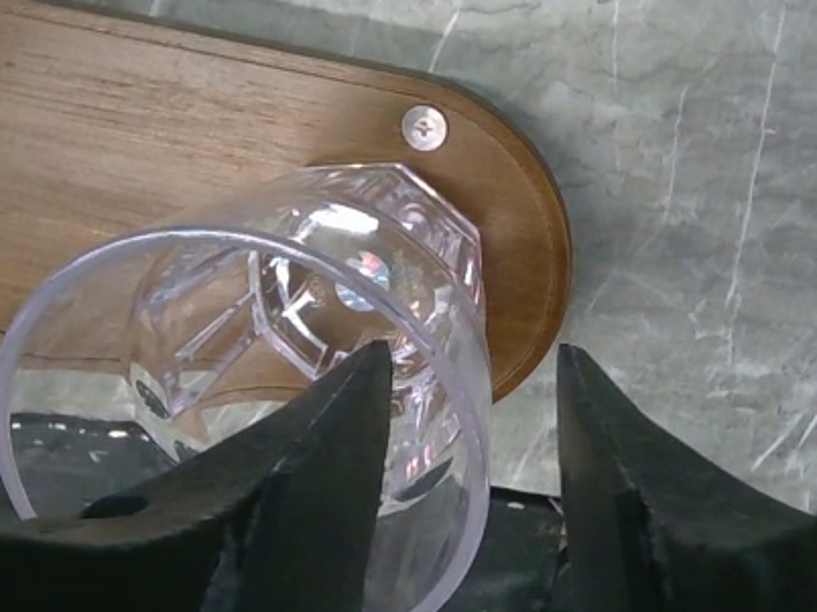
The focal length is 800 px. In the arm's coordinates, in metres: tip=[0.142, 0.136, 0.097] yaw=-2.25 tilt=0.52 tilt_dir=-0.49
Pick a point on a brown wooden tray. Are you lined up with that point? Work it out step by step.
Brown wooden tray: pixel (11, 129)
Going straight down, the gripper lands at: (508, 246)
Offset right in the picture ≈ -0.132 m
Offset up in the picture ≈ 0.030 m
Picture right, in the arm's axes = (cos(yaw), sin(yaw)) = (cos(-2.25), sin(-2.25)) = (-0.628, -0.778)
Picture up, in the arm's axes = (-sin(yaw), cos(yaw)) = (0.778, -0.628)
Move = offset right × picture right + offset up × picture up = -0.132 × (-0.628, -0.778) + 0.030 × (0.778, -0.628) = (0.106, 0.084) m
Goal = tip + move = (0.142, 0.136) + (0.106, 0.084) = (0.248, 0.220) m
Distance to move = √(0.106² + 0.084²) = 0.135 m
Lined up (within 0.02 m)? 0.135 ≥ 0.02, so no
